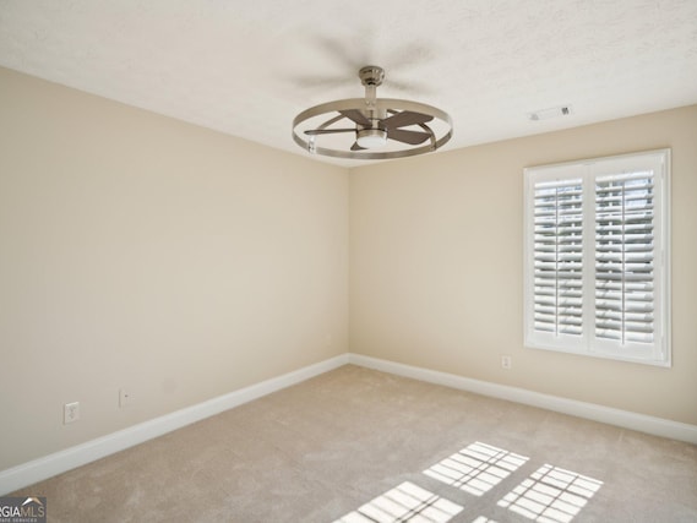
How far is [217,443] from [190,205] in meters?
1.93

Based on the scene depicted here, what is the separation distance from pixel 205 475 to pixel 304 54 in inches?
104

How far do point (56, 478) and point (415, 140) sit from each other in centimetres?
318

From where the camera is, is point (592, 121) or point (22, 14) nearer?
point (22, 14)

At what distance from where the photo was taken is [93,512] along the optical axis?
2.27 m

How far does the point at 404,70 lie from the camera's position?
2407 mm

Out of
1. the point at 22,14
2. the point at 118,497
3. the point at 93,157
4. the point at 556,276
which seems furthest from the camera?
the point at 556,276

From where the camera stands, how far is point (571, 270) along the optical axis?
11.3ft

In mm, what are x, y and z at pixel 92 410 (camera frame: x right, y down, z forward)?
(-1788, 1045, 2877)

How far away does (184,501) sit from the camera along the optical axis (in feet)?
7.77

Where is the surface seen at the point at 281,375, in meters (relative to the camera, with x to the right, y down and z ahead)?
(-0.71, 1.21, 4.30)

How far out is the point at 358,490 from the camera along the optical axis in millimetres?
2470

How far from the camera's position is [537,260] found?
11.9 ft

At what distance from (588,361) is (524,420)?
74cm

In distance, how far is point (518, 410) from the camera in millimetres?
3610

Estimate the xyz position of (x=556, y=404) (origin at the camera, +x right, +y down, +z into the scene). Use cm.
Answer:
(188, 129, 357)

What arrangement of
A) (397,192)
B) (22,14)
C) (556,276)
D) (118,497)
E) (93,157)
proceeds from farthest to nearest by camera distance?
(397,192), (556,276), (93,157), (118,497), (22,14)

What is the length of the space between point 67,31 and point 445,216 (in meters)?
3.37

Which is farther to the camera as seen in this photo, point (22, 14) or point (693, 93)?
point (693, 93)

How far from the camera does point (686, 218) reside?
2.92m

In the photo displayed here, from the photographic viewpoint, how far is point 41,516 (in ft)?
7.37

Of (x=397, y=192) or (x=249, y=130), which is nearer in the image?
(x=249, y=130)

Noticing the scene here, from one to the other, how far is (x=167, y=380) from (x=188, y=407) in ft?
1.06
